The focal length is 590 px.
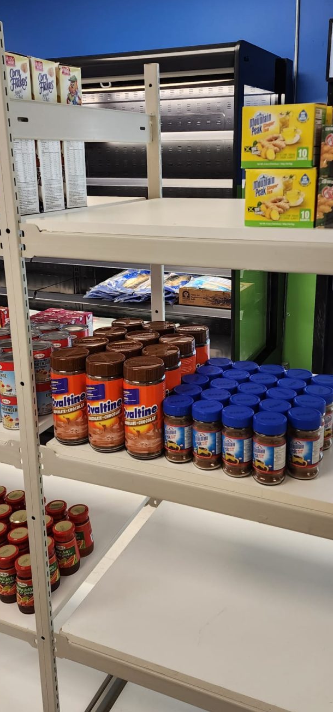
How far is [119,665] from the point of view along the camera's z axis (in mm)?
1451

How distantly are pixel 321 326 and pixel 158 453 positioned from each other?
2.64 meters

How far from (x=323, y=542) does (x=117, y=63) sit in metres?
2.77

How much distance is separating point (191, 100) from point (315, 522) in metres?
3.16

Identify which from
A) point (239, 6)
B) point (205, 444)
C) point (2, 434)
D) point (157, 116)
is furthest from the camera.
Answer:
point (239, 6)

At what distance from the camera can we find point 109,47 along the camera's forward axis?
4.21 meters

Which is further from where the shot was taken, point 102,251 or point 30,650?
point 30,650

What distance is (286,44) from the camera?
145 inches

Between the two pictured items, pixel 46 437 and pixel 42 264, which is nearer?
pixel 46 437

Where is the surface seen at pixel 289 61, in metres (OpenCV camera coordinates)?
(0.77, -1.85, 3.64)

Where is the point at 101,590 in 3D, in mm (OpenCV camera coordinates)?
(-178, 649, 1668)

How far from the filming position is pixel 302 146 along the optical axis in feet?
3.38

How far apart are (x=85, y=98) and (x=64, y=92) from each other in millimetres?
2754

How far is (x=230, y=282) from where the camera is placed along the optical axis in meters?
3.60

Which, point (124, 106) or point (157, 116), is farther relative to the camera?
point (124, 106)

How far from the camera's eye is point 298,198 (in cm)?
106

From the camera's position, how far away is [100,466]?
136cm

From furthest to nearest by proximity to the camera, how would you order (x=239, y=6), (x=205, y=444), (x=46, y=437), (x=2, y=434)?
(x=239, y=6) > (x=46, y=437) > (x=2, y=434) > (x=205, y=444)

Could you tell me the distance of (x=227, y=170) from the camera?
12.3 feet

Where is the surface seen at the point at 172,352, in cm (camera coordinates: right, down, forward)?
(2, -1, 148)

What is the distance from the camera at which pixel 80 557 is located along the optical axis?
5.86ft

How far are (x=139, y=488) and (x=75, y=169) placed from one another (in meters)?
0.84

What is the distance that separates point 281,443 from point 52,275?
3.21 metres
